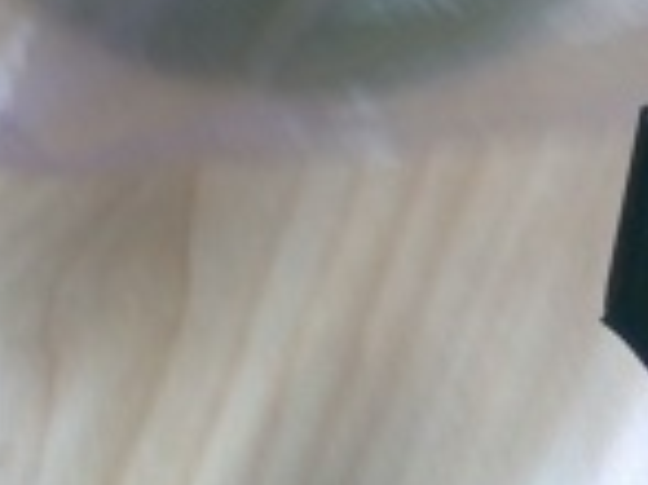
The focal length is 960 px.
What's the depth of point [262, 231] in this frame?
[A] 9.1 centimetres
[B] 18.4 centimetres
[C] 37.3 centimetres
[B]
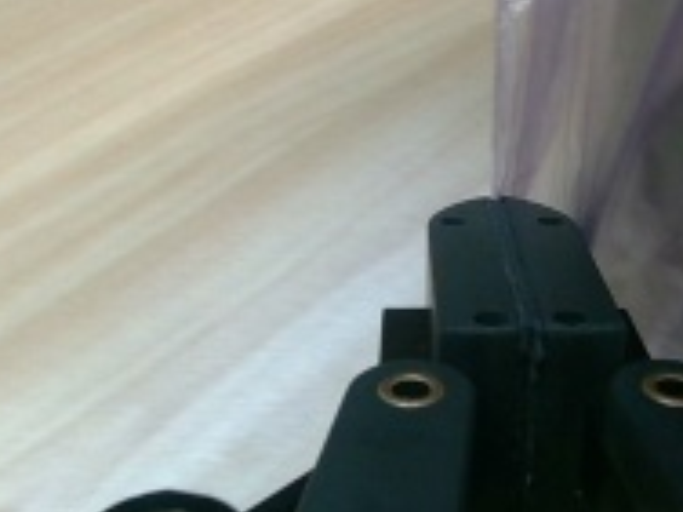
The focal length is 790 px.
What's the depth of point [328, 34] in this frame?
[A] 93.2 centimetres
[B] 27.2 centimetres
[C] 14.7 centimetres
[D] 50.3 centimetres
[B]
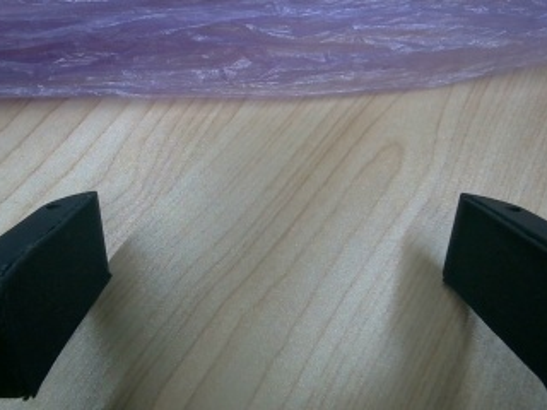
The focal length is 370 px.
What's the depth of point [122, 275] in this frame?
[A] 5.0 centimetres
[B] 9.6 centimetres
[B]
